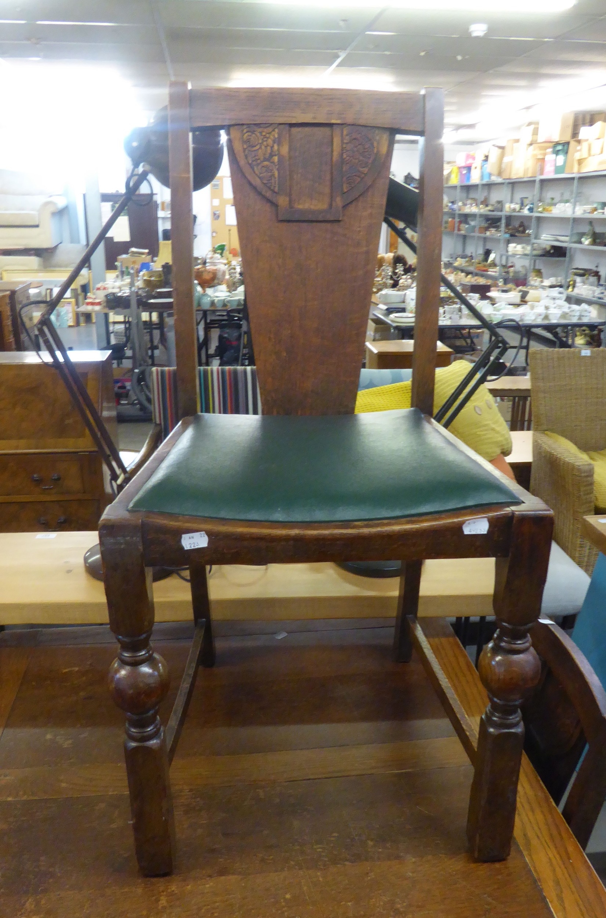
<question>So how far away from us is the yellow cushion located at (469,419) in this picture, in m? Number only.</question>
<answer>2.06</answer>
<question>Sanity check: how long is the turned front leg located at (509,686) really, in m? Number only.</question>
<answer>0.38</answer>
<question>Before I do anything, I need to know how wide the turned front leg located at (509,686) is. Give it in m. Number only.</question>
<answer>0.05</answer>
